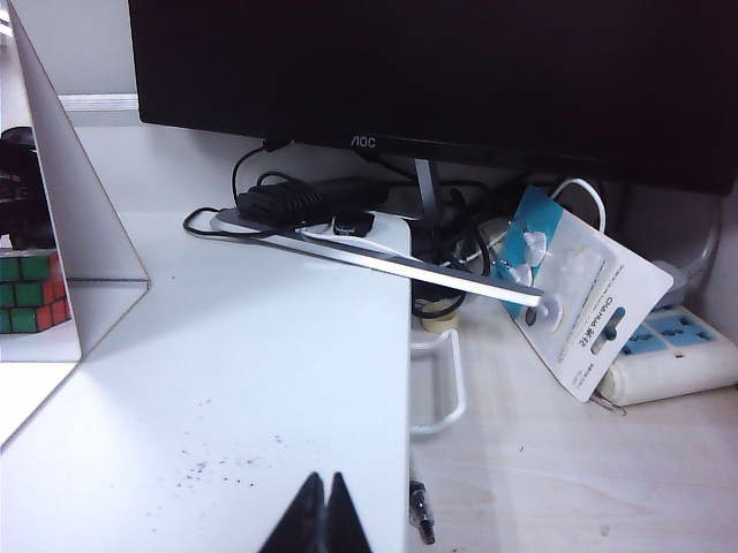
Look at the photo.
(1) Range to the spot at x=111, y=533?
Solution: From the lens, the spot at x=111, y=533 is about 0.214 metres away.
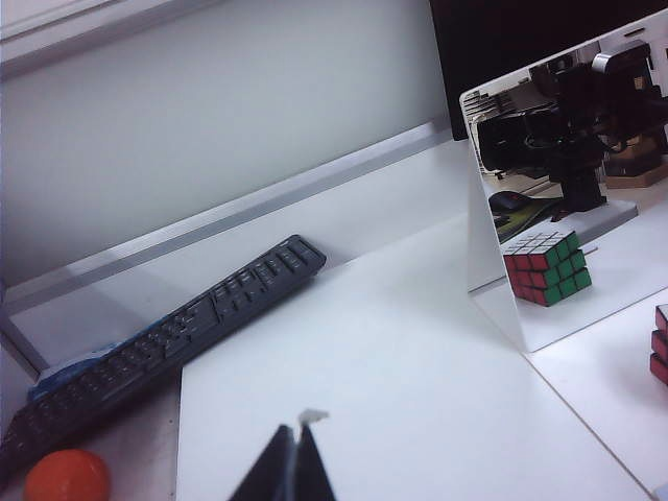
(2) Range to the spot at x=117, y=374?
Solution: From the lens, the spot at x=117, y=374 is about 0.575 metres away.
